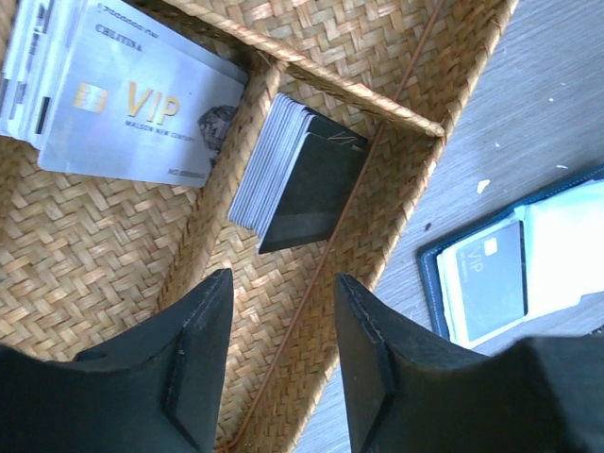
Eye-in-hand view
1. The spot at pixel 366,29 is how far from the camera? Report lengths in meters. Number only.
0.212
2. Order the spot at pixel 206,89 and the spot at pixel 385,230 by distance to the camera: which is closest?
spot at pixel 206,89
3. How far back from the lens is the spot at pixel 158,323? Report lengths in meters. Number only.
0.091
4. closest to cam between the spot at pixel 18,38 and the spot at pixel 543,65?
spot at pixel 18,38
5. Can you tell how far the spot at pixel 291,83 is from the camera? Report lengths in meters. Number only.
0.209
6. Next, the distance between the spot at pixel 206,89 and the spot at pixel 158,323. Report lengths in meters. Number only.
0.116
